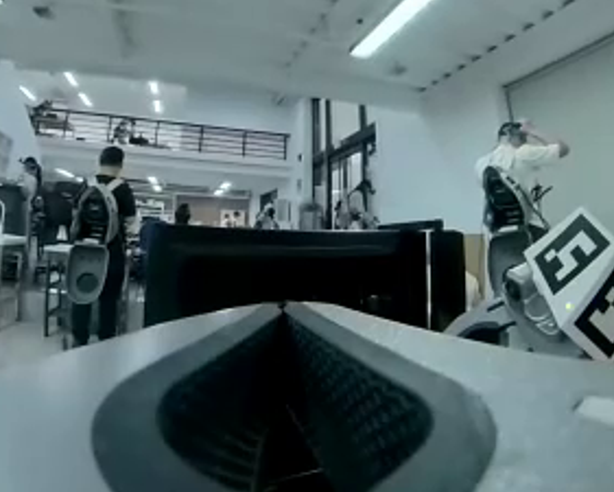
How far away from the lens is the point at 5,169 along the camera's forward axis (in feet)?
11.95

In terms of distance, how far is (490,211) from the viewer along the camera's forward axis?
7.487ft

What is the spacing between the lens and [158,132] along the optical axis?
463.1cm

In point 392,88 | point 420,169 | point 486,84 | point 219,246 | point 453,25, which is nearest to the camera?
point 219,246

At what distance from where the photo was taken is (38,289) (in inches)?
129.86

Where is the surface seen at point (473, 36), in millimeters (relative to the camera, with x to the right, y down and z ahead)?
(1771, -2001, 2702)

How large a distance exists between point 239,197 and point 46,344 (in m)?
3.81

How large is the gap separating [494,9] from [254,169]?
3986 mm

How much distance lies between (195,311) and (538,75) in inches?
154.59

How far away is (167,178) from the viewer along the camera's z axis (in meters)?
5.16

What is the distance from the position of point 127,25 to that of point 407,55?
3.01 m

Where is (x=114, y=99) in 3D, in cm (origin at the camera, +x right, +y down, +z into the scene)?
(-299.3, -209.4, 420.9)

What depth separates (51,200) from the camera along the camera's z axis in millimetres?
3038

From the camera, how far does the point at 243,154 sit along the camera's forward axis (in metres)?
5.05

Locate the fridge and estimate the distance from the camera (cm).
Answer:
[287, 263], 41.9 cm

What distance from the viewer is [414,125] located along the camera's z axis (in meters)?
4.41

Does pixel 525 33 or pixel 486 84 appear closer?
pixel 525 33

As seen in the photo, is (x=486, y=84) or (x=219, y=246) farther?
(x=486, y=84)
